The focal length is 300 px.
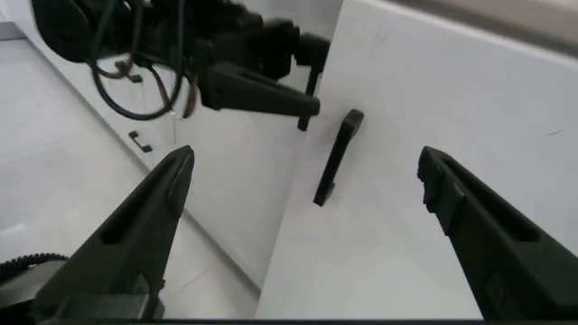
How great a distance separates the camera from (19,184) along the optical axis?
91.4 cm

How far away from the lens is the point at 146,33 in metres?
0.23

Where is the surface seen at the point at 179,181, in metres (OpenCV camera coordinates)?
(-0.038, 0.006, 0.104)

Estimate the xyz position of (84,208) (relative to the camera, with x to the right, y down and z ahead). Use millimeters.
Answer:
(-614, 138, 890)

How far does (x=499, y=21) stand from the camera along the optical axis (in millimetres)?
198

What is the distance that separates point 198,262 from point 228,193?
0.30 metres

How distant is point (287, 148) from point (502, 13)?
295 mm

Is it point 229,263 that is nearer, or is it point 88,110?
point 229,263

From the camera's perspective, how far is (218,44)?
0.20 m

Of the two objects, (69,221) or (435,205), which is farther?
(69,221)

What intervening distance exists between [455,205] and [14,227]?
109.0 centimetres

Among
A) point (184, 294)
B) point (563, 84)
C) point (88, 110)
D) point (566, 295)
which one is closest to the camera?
point (566, 295)

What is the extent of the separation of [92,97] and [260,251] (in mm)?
903

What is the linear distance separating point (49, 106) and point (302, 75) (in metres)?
1.34

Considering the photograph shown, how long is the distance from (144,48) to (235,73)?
93 mm

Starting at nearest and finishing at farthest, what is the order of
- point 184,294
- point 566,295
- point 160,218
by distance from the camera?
point 566,295
point 160,218
point 184,294

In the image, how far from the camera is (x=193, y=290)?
761mm

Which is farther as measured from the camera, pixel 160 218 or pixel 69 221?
pixel 69 221

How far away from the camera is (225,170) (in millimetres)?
609

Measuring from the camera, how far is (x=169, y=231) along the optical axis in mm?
98

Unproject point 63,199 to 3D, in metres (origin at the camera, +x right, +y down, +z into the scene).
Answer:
(-0.687, 0.109, 0.902)

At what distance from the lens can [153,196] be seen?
0.301ft

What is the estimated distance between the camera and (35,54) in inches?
57.20
